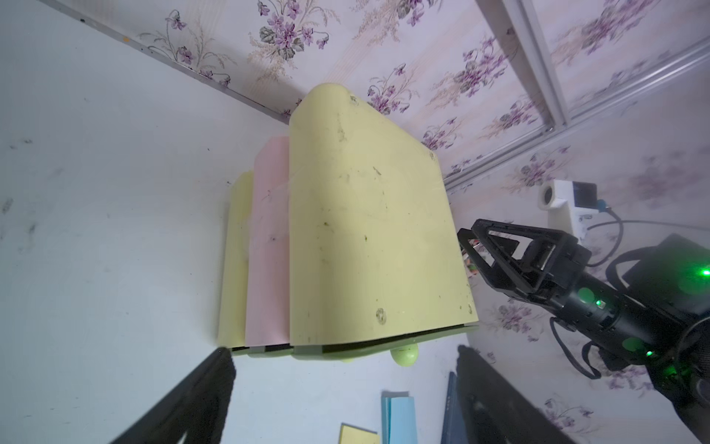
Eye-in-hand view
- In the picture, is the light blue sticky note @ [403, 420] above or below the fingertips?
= Below.
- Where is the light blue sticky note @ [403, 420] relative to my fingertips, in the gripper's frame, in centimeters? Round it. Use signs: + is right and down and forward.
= [9, 39, 17]
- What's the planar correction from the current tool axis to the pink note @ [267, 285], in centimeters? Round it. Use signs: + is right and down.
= [-7, 5]
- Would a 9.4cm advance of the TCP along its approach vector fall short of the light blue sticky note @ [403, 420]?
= Yes.
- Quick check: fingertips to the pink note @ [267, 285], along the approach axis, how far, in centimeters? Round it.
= 10
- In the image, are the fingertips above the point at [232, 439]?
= Yes.
